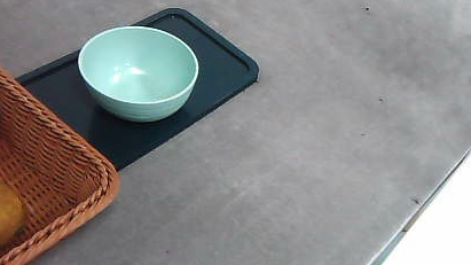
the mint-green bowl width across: 4.7 inches
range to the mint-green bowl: 24.0 inches
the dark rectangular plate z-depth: 25.5 inches
